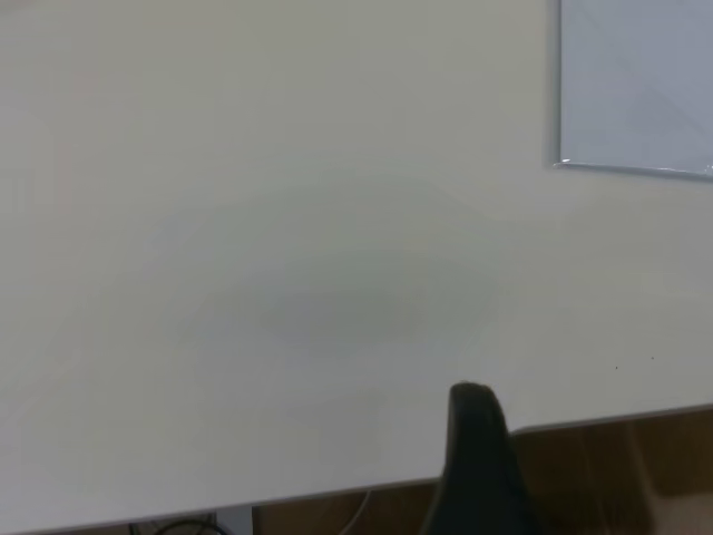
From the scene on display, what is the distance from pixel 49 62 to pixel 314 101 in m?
0.24

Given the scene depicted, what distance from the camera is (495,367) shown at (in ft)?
1.58

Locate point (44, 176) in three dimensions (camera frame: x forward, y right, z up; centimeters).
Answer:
(55.3, -25.7, 8.0)

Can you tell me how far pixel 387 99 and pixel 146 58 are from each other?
0.21m

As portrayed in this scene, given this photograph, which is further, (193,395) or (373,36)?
(373,36)

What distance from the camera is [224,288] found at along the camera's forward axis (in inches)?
20.08

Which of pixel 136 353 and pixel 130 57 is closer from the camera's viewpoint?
pixel 136 353

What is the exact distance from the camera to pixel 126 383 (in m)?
0.48

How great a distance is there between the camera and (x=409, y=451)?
18.05 inches

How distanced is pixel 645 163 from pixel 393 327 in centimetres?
24.4

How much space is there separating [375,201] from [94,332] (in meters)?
0.23

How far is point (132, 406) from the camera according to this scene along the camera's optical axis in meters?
0.47

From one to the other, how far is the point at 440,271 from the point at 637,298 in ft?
0.47

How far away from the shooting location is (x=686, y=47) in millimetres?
595

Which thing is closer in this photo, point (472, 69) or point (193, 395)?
point (193, 395)

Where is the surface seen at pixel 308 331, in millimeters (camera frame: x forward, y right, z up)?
(495, -41, -41)

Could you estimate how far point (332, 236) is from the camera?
0.53 meters

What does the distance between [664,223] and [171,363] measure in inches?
15.09

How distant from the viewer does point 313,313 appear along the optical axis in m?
0.50

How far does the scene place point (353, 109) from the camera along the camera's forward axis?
0.58m

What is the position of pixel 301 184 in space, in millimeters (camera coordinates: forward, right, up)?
(547, -50, 73)
